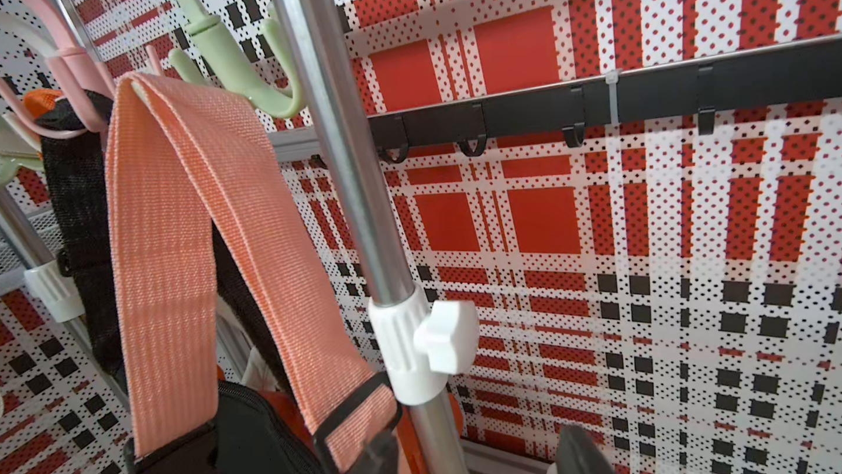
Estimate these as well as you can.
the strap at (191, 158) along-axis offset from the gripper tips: 3.5 in.
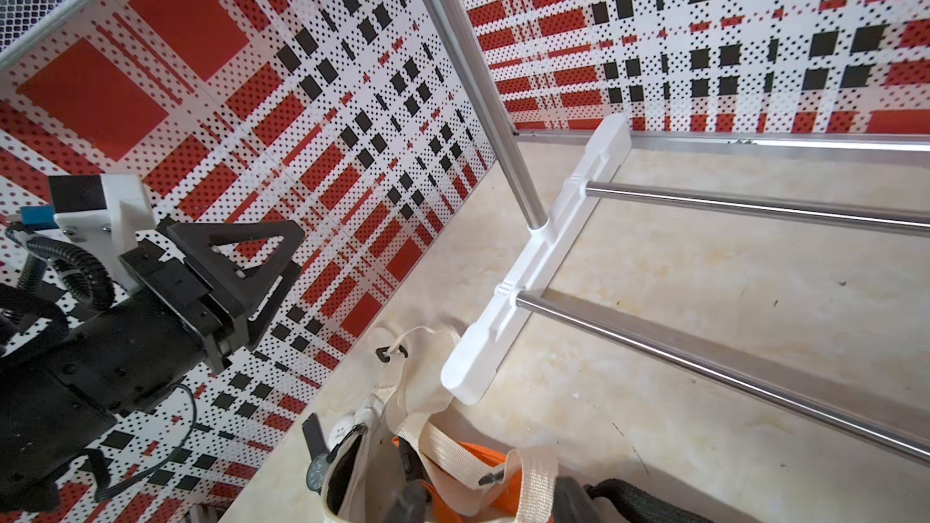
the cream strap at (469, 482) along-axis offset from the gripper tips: 6.1 in.
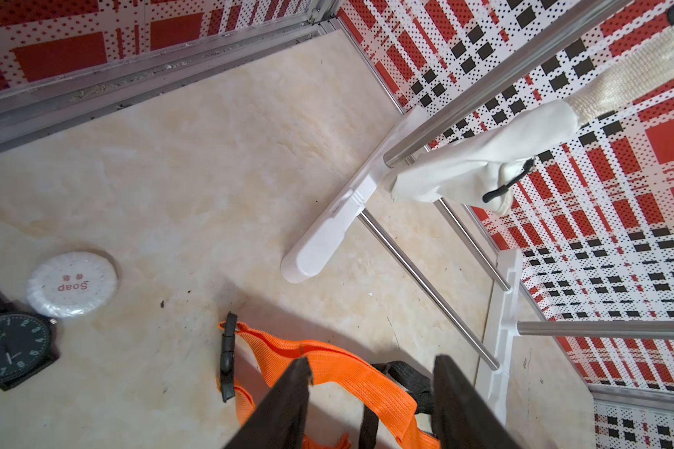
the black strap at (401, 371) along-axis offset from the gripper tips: 6.2 in.
